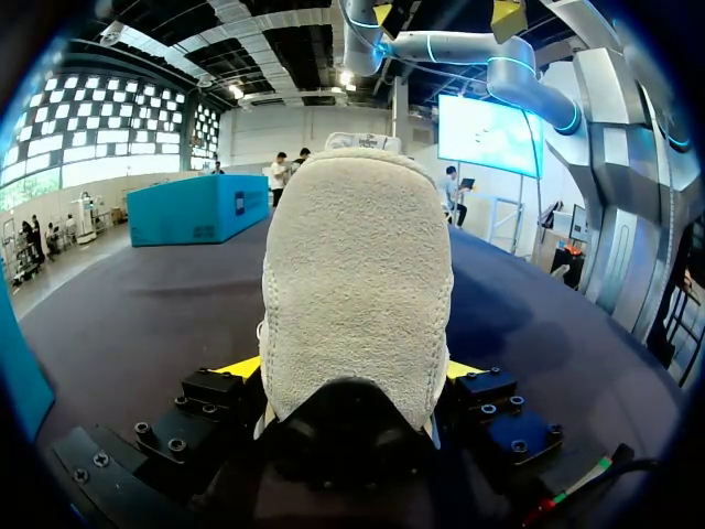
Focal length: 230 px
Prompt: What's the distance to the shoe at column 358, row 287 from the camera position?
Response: It's 2.8in away.

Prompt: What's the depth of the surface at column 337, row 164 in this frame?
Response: I'd say 2.8in.

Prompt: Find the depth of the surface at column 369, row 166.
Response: That's 2.8in.

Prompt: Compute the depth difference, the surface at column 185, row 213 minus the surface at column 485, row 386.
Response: The surface at column 185, row 213 is farther by 12.5in.

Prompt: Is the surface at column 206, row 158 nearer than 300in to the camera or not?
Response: Yes

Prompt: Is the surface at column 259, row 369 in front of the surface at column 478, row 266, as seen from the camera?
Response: Yes

